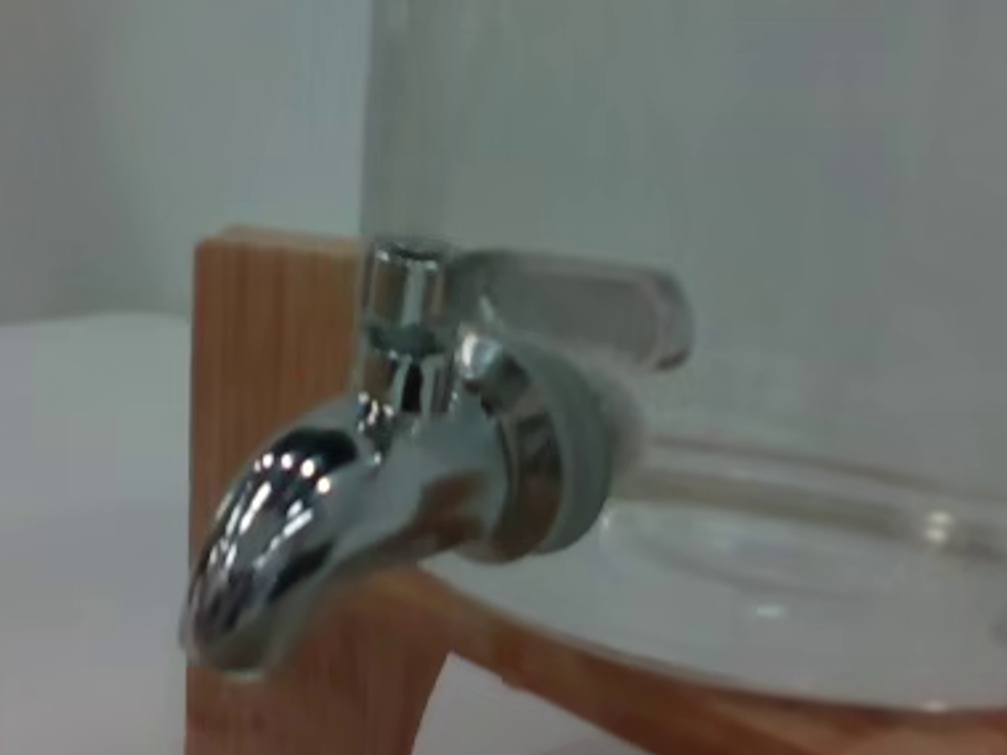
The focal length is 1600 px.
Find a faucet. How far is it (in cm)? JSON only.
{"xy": [375, 471], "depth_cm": 21.6}
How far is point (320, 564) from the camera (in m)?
0.21
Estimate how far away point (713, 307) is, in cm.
22.3
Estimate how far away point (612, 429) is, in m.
0.23
